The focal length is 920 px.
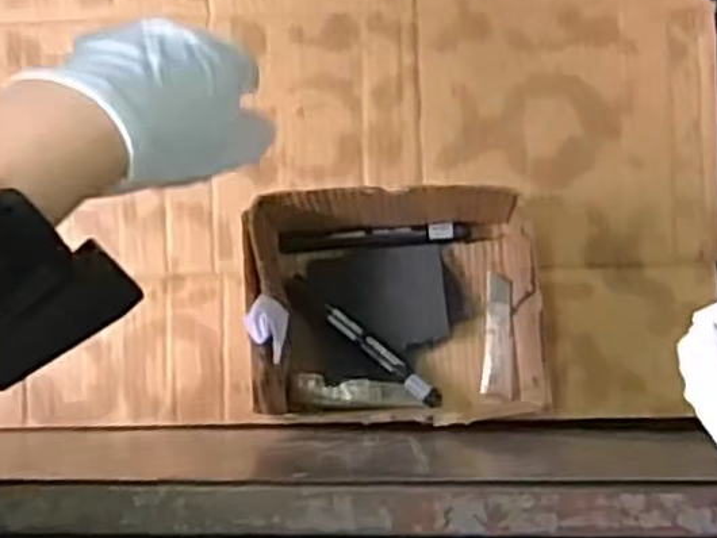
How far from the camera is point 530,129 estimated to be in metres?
0.744

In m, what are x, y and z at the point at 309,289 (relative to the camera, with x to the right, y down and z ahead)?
(-0.038, 0.017, 0.716)

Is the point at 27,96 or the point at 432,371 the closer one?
the point at 27,96

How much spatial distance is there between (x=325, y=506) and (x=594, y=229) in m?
0.449

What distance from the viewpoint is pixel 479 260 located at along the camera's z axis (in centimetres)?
73.7

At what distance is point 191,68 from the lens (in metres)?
0.405

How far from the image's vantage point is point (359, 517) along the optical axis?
352 millimetres

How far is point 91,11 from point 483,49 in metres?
0.317

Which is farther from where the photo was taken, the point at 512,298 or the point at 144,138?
the point at 512,298

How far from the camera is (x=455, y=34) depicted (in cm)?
75.8

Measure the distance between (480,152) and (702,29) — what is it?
0.199 meters

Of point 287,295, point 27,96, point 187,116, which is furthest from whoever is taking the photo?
point 287,295

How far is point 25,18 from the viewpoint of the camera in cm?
77.4

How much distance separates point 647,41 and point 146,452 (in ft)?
1.699

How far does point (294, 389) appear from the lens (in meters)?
0.712

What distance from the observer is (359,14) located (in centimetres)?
76.3

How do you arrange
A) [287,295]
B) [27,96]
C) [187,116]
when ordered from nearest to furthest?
1. [27,96]
2. [187,116]
3. [287,295]

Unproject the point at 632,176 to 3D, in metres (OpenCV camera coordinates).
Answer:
(0.218, -0.073, 0.739)

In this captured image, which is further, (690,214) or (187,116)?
(690,214)

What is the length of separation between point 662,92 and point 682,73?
2.1 centimetres

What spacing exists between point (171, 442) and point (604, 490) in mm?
461

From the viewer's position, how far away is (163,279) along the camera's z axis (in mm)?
752

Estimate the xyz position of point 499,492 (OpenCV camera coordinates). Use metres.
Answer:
(0.055, 0.087, 0.351)
